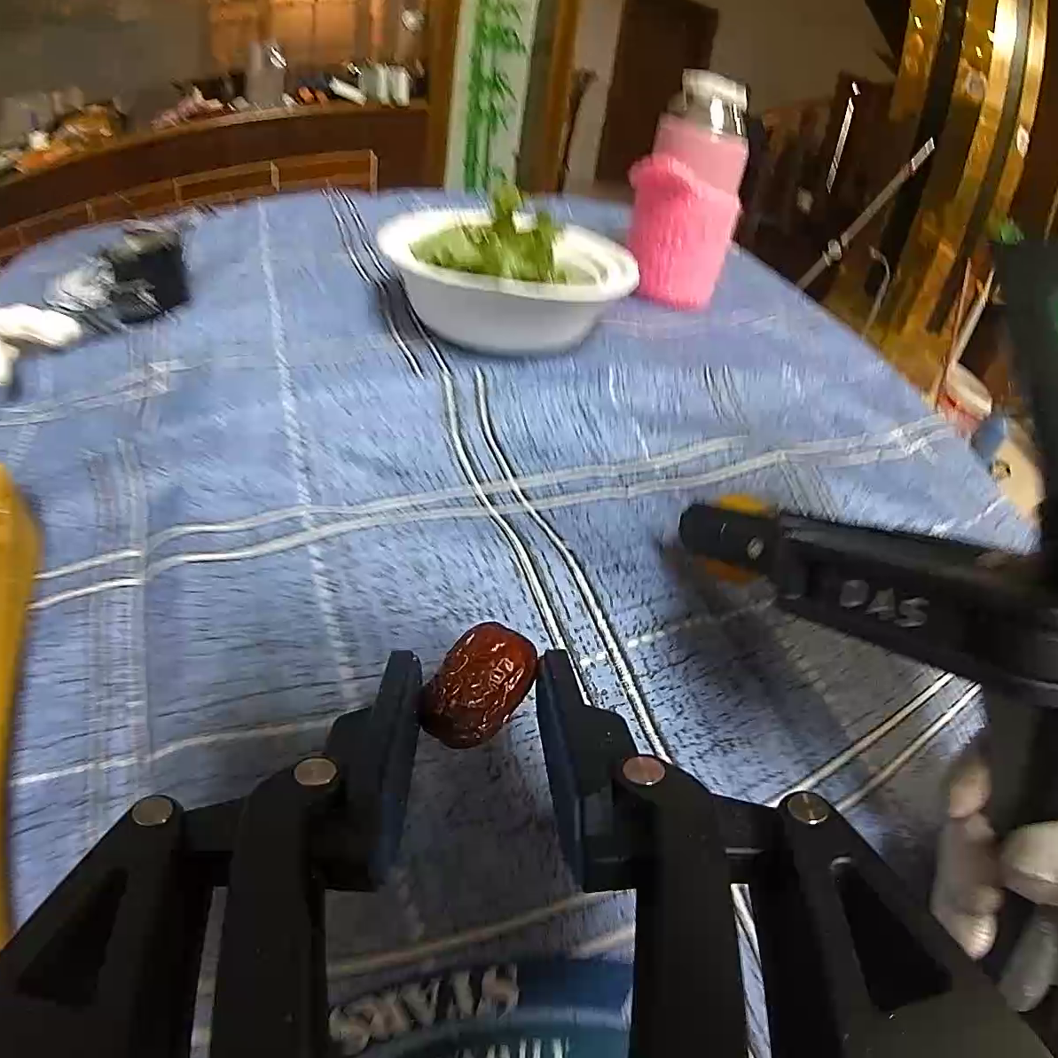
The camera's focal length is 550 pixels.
Question: How long is the red date at pixel (483, 677), measured along its longest visible side?
Answer: About 3 centimetres.

Question: Give me the width of the red date at pixel (483, 677), please.
Answer: About 2 centimetres.

